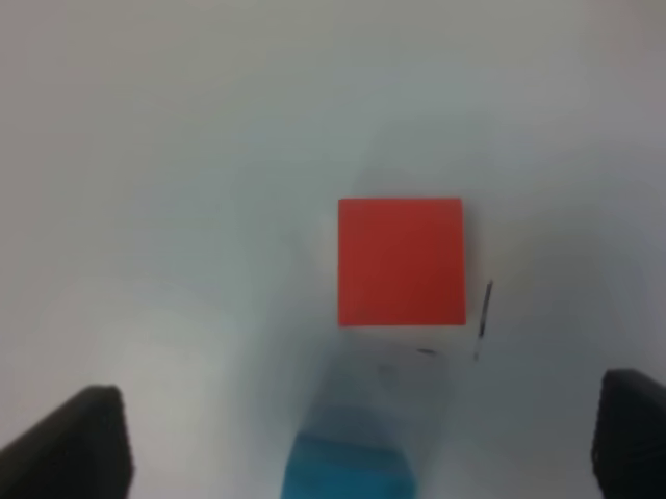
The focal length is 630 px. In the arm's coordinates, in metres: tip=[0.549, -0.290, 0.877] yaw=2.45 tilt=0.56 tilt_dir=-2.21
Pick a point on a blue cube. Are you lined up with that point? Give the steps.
Blue cube: at (350, 468)
Spot straight below the gripper: (341, 383)
Gap right in the picture ≈ 0.002 m
Gap up in the picture ≈ -0.023 m
Picture right, in the arm's axes = (cos(yaw), sin(yaw)) = (cos(2.45), sin(2.45)) = (-0.770, 0.638)
Picture up, in the arm's axes = (-sin(yaw), cos(yaw)) = (-0.638, -0.770)
Move = gap right * picture right + gap up * picture up = 0.002 * (-0.770, 0.638) + (-0.023) * (-0.638, -0.770) = (0.013, 0.019) m
Target = tip + move = (0.549, -0.290) + (0.013, 0.019) = (0.562, -0.271) m
Distance to move = sqrt(0.013^2 + 0.019^2) = 0.023 m
Lined up (within 0.02 m)? 0.023 >= 0.02, so no
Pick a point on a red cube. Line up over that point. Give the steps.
Red cube: at (401, 263)
Spot straight below the gripper: (341, 383)
Gap right in the picture ≈ 0.018 m
Gap up in the picture ≈ 0.038 m
Picture right, in the arm's axes = (cos(yaw), sin(yaw)) = (cos(2.45), sin(2.45)) = (-0.770, 0.638)
Picture up, in the arm's axes = (-sin(yaw), cos(yaw)) = (-0.638, -0.770)
Move = gap right * picture right + gap up * picture up = 0.018 * (-0.770, 0.638) + 0.038 * (-0.638, -0.770) = (-0.038, -0.018) m
Target = tip + move = (0.549, -0.290) + (-0.038, -0.018) = (0.511, -0.308) m
Distance to move = sqrt((-0.038)^2 + (-0.018)^2) = 0.042 m
Lined up before moving (within 0.02 m)? 0.042 >= 0.02, so no
